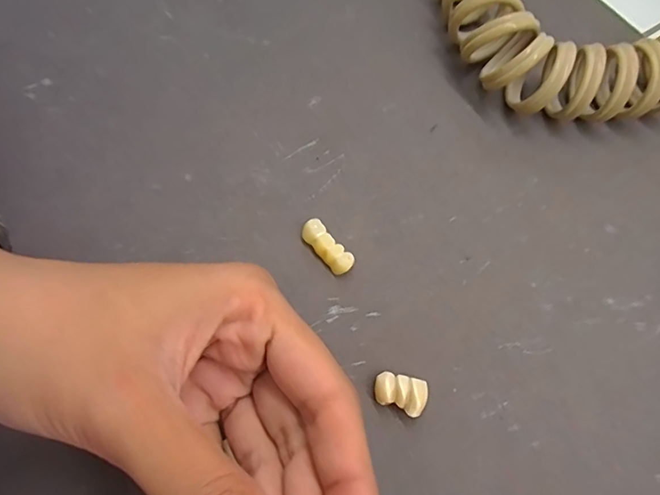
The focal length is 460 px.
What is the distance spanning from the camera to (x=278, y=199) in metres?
0.214

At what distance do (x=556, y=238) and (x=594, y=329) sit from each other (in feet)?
0.139

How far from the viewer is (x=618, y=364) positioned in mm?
191

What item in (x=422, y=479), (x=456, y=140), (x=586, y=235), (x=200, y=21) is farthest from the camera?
(x=200, y=21)

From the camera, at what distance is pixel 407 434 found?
0.587 feet

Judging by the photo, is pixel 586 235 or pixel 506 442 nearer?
pixel 506 442

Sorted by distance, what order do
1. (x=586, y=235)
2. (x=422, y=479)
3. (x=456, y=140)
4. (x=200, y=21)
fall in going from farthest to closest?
(x=200, y=21) → (x=456, y=140) → (x=586, y=235) → (x=422, y=479)

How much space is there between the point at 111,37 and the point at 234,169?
10.7 cm

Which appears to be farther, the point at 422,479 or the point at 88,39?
the point at 88,39

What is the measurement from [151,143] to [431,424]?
0.589ft

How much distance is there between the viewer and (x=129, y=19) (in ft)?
0.833

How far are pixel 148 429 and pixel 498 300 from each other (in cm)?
14.9

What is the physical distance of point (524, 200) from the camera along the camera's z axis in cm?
21.6

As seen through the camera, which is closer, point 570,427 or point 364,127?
point 570,427

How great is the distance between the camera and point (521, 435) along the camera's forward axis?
180 mm

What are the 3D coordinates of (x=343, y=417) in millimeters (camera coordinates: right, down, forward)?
(3, 45, 122)

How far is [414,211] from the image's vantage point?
0.215 meters

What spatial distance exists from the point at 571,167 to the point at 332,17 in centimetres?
14.9

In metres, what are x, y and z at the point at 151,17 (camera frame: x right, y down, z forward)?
(-0.100, -0.128, 0.255)

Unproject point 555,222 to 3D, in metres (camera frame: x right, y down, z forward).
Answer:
(0.103, -0.011, 0.210)

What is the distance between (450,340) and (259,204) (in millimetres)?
105

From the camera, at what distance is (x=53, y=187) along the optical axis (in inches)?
8.35

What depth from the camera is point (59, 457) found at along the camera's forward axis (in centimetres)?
16.5
